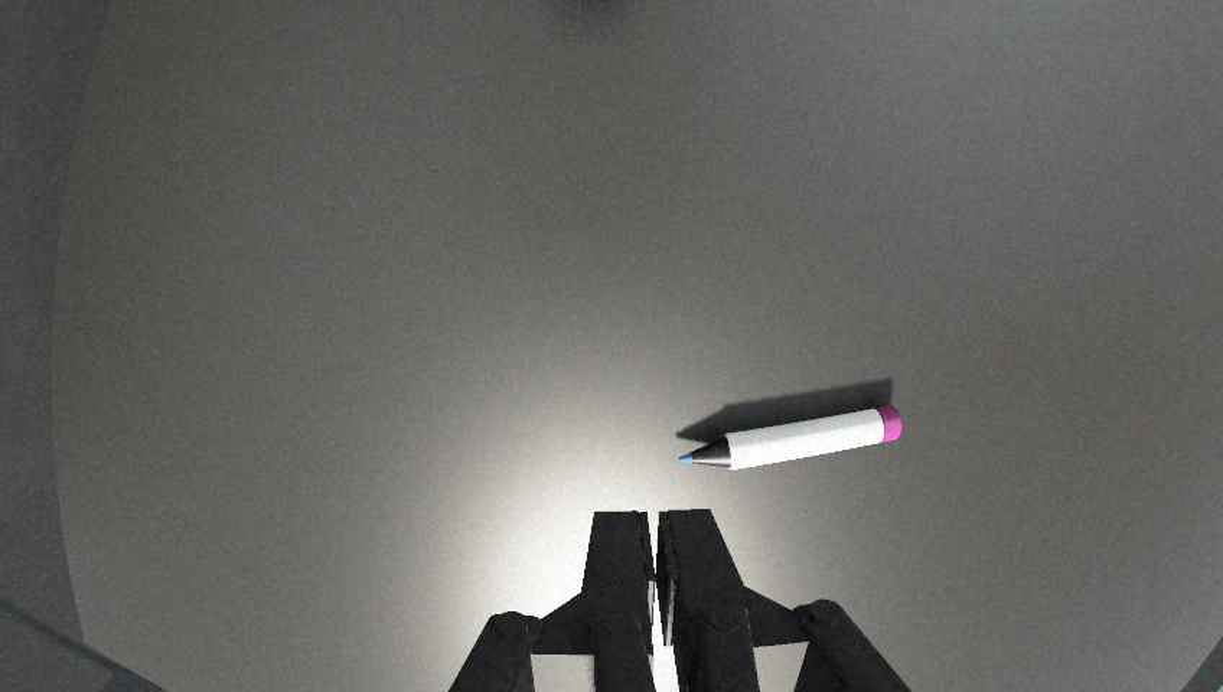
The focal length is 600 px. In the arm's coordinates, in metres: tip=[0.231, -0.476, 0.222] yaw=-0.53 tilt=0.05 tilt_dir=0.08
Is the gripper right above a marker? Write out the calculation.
Marker: at (799, 438)
Spot straight below the gripper: (610, 352)
Offset right in the image ~ 0.076 m
Offset up in the image ~ -0.034 m
Image right, in the arm's axes = (cos(yaw), sin(yaw)) = (cos(-0.53), sin(-0.53)) = (0.863, -0.506)
Image up, in the arm's axes = (-sin(yaw), cos(yaw)) = (0.506, 0.863)
Move = offset right * image right + offset up * image up = 0.076 * (0.863, -0.506) + (-0.034) * (0.506, 0.863) = (0.048, -0.068) m
New position = tip + move = (0.231, -0.476) + (0.048, -0.068) = (0.279, -0.544) m
Distance to move = sqrt(0.048**2 + (-0.068)**2) = 0.083 m
Lined up (within 0.02 m)? 0.083 >= 0.02, so no
